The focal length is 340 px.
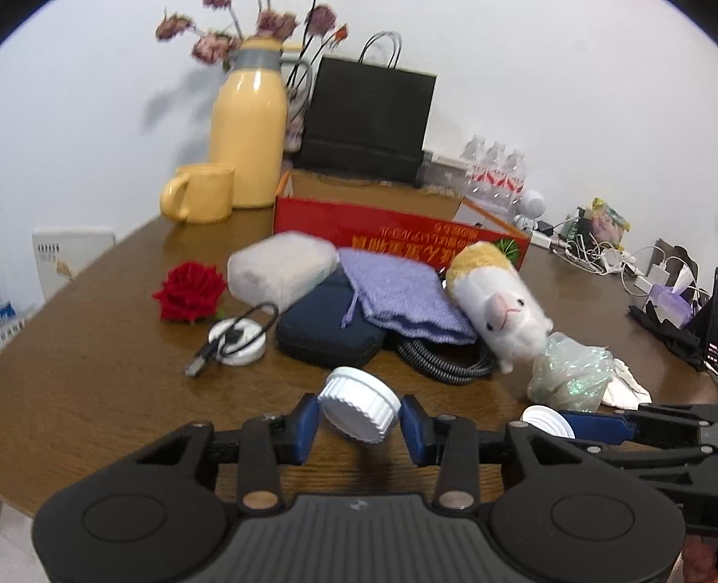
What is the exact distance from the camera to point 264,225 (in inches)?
18.10

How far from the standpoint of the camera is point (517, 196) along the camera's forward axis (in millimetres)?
767

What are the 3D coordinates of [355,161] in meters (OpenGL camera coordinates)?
(-0.009, 0.344, -0.649)

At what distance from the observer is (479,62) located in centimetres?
60.6

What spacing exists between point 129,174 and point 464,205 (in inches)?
33.39

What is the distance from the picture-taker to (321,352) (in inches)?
8.14

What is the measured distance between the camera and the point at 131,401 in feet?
0.52

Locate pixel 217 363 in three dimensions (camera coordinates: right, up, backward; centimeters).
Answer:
(-9.3, -2.6, -20.4)

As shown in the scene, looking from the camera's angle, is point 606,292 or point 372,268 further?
point 606,292

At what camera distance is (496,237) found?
1.256 feet

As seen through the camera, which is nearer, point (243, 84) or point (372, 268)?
point (372, 268)

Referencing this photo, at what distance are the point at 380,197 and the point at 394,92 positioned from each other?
0.867 ft

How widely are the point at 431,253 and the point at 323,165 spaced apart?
401 millimetres

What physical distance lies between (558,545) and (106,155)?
1.08 m

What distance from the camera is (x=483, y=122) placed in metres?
0.70

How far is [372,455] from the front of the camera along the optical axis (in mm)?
168

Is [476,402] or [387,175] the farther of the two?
[387,175]

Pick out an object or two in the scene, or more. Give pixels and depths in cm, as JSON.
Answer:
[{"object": "yellow jug", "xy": [249, 130], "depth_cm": 45.4}, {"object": "white ribbed lid", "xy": [359, 404], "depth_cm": 13.4}, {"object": "brown table", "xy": [112, 381], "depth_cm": 16.6}, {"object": "open red cardboard box", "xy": [404, 229], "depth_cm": 36.2}]
